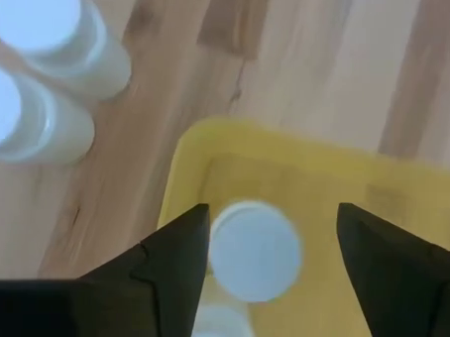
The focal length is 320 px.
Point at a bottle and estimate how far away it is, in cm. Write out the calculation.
Location: (46, 20)
Endpoints: (31, 67), (92, 2)
Apparent size = √((92 - 31)² + (67 - 2)²) = 89 px
True size ≈ 3.8 cm
Distance from the camera = focal length · true size / apparent size = 320 · 3.8 / 89 = 13.7 cm
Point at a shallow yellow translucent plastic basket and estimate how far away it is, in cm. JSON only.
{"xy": [239, 162], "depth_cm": 20.1}
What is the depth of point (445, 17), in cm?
21.6
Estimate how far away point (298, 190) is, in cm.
20.3
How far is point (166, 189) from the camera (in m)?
0.195
